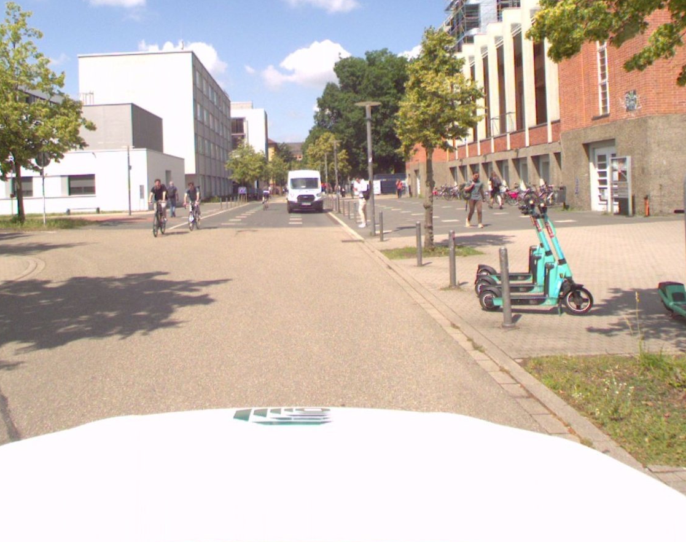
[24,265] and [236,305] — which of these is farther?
[24,265]

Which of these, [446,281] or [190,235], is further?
[190,235]

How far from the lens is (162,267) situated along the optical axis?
10.8 meters

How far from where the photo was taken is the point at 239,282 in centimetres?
920

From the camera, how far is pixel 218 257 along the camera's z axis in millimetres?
12416

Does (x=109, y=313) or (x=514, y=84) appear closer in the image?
(x=109, y=313)

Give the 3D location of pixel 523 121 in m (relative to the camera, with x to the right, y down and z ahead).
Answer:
(12.08, -10.15, 41.19)

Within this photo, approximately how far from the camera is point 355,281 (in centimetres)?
939

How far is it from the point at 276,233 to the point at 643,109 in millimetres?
11997

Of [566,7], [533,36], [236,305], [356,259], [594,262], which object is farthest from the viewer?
[356,259]

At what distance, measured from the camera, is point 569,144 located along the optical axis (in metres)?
24.2

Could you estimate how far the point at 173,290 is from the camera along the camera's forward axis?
8.54 metres

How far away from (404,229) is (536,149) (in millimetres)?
17240

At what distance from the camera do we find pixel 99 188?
41201 mm

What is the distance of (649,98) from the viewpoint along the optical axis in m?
18.8

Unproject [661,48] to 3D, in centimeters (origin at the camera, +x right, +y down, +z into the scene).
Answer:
(233, -163, 451)

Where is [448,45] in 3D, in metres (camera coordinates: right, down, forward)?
(2.18, -4.68, 12.27)

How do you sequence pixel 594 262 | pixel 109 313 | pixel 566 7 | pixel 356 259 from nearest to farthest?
pixel 566 7 < pixel 109 313 < pixel 594 262 < pixel 356 259

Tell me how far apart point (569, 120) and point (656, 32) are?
2154 centimetres

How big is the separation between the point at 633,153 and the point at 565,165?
194 inches

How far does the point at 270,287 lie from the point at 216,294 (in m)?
0.84

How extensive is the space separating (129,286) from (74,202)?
36666mm

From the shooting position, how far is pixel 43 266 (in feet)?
36.3
